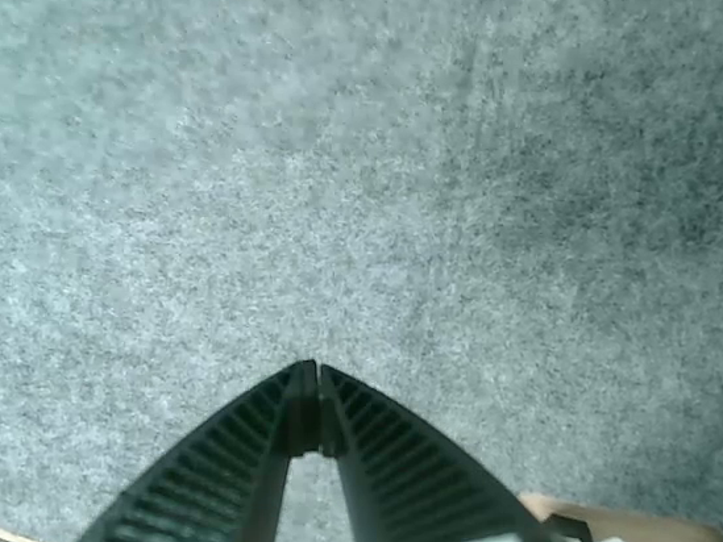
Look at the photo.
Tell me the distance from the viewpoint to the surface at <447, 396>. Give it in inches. 9.1 in
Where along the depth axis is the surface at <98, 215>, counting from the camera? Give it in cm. 25.0 cm
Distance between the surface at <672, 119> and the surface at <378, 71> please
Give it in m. 0.104 m
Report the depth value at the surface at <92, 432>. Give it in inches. 10.4 in
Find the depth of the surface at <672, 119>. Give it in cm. 20.7 cm
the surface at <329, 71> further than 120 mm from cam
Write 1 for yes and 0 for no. 1
